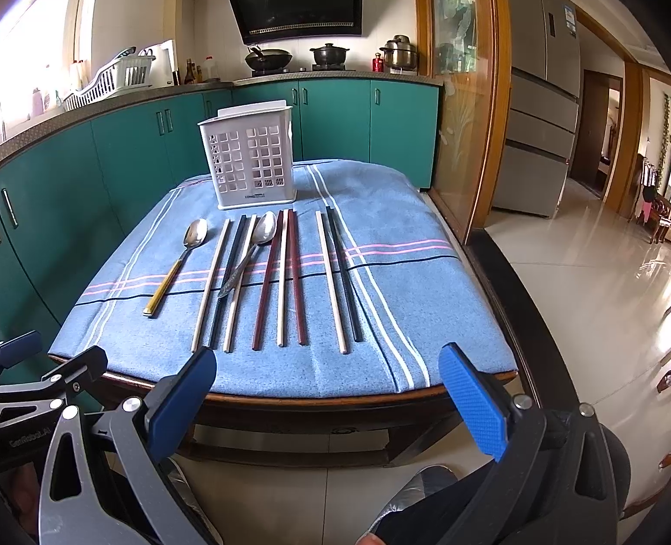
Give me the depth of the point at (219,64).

146.8 cm.

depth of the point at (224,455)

47.7 cm.

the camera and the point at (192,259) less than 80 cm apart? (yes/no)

Yes.

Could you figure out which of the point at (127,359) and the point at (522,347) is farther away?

The point at (522,347).

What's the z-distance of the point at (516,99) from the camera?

105.5 cm.

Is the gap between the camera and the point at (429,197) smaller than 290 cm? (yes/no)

Yes.

